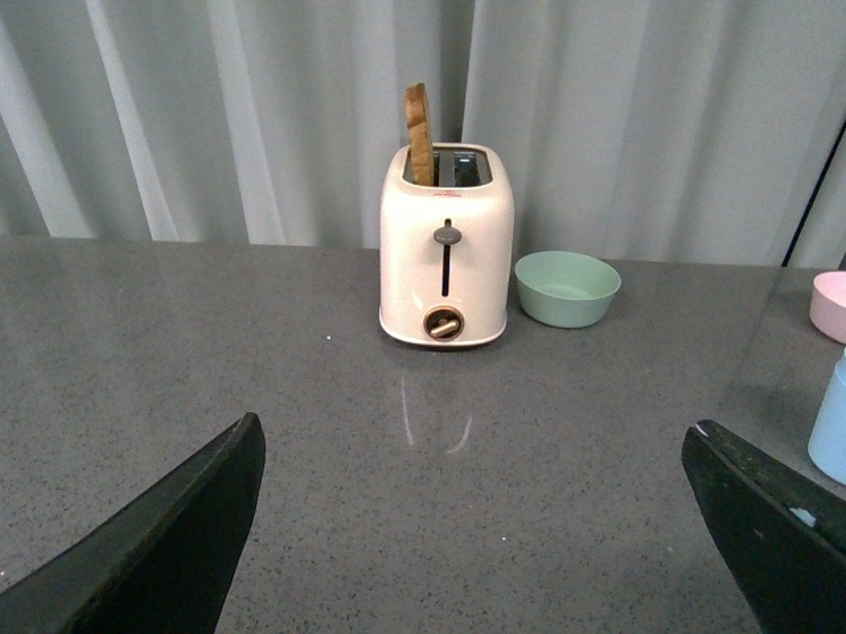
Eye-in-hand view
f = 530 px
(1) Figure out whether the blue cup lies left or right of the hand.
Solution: right
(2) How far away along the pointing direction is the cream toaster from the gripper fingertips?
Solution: 14 in
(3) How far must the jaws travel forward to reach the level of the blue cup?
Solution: 9 in
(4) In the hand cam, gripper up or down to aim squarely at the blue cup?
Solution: down
